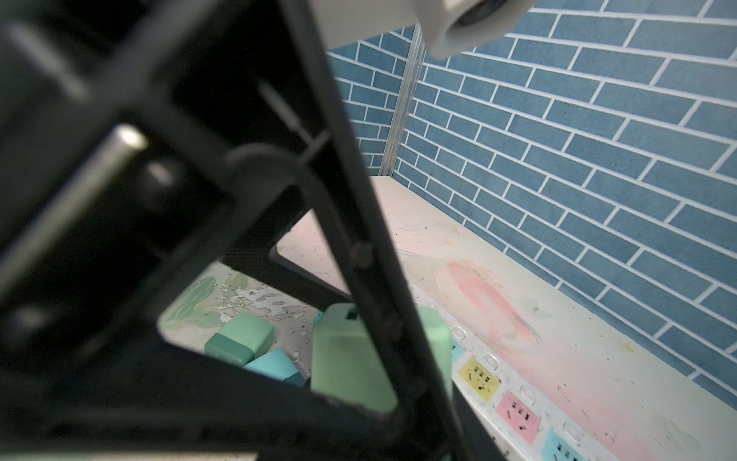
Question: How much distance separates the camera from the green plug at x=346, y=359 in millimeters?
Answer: 70 mm.

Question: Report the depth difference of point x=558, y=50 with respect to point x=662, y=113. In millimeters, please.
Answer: 86 mm.

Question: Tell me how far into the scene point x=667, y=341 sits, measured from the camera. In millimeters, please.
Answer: 445 mm.

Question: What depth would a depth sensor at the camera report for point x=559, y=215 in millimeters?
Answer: 537 mm.

